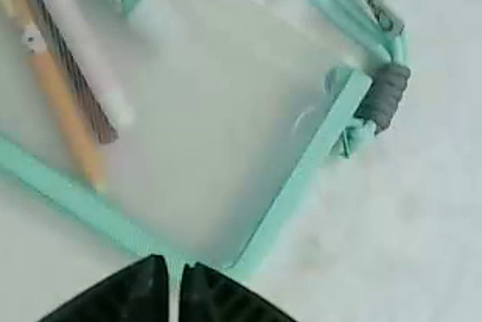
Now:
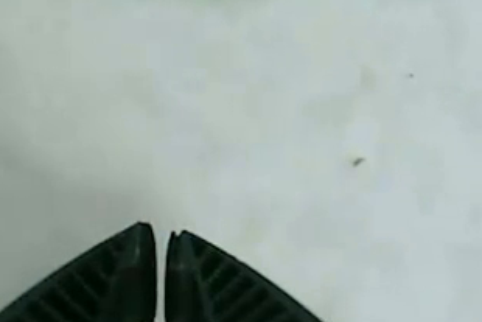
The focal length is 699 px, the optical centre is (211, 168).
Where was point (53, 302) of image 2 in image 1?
on the gripper
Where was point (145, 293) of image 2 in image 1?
on the gripper
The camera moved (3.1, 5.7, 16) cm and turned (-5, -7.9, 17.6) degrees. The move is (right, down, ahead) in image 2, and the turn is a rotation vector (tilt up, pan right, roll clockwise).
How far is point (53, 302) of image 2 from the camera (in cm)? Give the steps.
In image 1: it moves with the camera, so can't triangulate
Estimated depth ≈ 11.2 cm
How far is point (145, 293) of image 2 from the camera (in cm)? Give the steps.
In image 1: it moves with the camera, so can't triangulate
Estimated depth ≈ 12.7 cm
